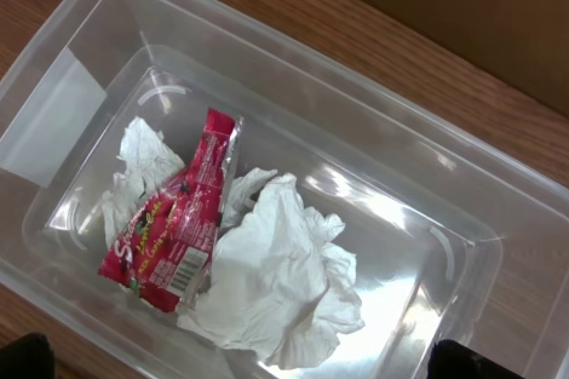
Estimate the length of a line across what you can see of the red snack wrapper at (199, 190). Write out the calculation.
Real span: about 13.2 cm
Endpoints: (138, 294), (239, 124)
Span in the image = sqrt((239 - 138)^2 + (294 - 124)^2) = 198 px
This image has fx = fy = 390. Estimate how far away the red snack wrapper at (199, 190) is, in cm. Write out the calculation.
Depth = focal length * real span / span in the image = 390 * 13.2 / 198 = 26.0 cm
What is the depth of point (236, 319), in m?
0.27
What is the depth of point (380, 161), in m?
0.29
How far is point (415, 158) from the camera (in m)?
0.26
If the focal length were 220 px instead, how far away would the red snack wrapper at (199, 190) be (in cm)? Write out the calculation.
Depth = focal length * real span / span in the image = 220 * 13.2 / 198 = 14.7 cm
